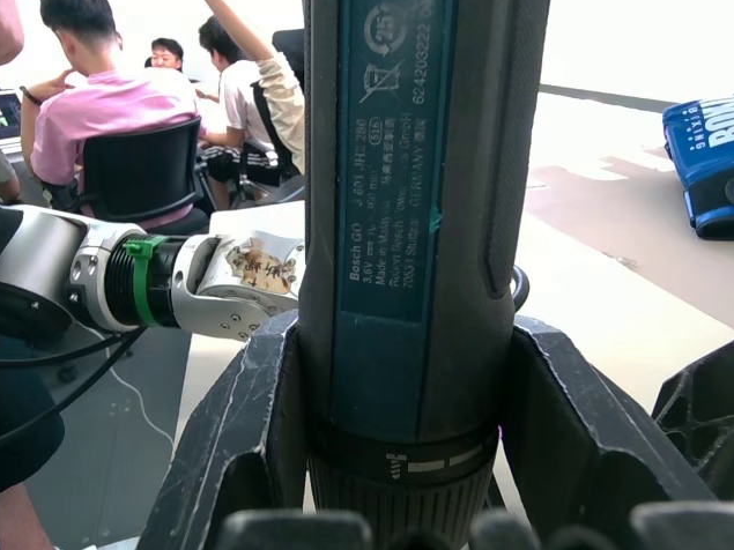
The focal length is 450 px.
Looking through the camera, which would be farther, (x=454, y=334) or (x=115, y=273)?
(x=115, y=273)

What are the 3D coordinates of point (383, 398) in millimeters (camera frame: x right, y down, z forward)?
(3, 19, 72)

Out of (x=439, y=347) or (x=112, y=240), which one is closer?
(x=439, y=347)

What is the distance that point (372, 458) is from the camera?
0.247ft

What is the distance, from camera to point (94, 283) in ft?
0.816

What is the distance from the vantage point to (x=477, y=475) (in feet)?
0.267

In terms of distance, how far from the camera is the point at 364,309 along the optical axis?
0.068m

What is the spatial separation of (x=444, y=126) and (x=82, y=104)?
1600mm

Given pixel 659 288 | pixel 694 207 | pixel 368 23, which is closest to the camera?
pixel 368 23

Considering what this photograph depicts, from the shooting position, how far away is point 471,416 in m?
0.075

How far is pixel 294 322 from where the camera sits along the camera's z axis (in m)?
0.084

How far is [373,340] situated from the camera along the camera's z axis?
2.73 inches

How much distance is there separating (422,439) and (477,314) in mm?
23

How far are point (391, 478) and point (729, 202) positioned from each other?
0.532 metres

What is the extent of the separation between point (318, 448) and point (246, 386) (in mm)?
24

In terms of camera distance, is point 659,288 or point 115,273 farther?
point 659,288

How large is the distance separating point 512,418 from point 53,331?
10.86 inches

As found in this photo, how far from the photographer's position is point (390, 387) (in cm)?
7.1

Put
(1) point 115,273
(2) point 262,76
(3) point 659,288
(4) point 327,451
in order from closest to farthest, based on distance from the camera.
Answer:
(4) point 327,451
(1) point 115,273
(3) point 659,288
(2) point 262,76

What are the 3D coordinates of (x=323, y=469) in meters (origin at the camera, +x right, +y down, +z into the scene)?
(-0.008, 0.036, 0.084)

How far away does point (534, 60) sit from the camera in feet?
0.200

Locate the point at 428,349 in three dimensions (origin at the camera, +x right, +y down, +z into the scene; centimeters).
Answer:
(0.9, 1.1, 6.8)

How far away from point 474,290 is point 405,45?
0.035 meters
